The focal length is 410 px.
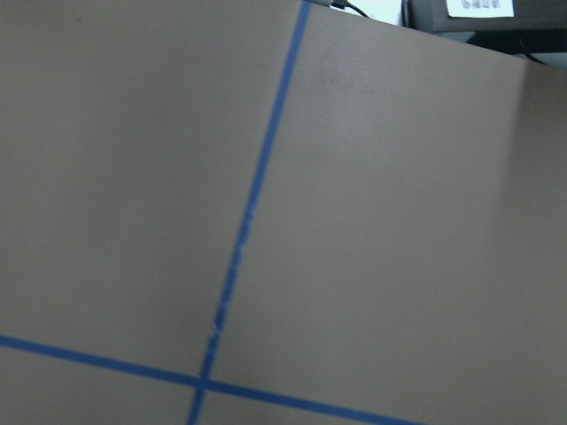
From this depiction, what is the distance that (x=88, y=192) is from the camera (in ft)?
1.310

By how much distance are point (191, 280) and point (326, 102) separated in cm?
22.6

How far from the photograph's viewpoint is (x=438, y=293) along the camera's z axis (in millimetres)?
420

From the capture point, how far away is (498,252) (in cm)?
42.8

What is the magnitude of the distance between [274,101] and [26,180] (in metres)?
0.254

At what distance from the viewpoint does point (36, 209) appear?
1.293 feet

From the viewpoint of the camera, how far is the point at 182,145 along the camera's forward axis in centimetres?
40.9

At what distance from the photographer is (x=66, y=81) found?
15.95 inches

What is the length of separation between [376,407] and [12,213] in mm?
401

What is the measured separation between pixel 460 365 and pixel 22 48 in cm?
54.2

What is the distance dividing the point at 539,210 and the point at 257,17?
0.361 metres

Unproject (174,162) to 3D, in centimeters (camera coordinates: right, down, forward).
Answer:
(-10.9, -4.9, 40.8)

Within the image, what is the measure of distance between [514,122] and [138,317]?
1.433 ft

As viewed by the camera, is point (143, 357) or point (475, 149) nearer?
point (143, 357)

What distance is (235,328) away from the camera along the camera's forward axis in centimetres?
40.0

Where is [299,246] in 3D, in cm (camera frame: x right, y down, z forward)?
(1.5, 3.6, 41.1)

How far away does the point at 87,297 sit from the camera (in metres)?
0.392

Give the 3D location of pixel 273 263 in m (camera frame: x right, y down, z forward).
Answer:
(-0.011, 0.052, 0.408)

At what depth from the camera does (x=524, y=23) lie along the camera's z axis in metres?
0.472

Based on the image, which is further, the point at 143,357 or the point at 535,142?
the point at 535,142
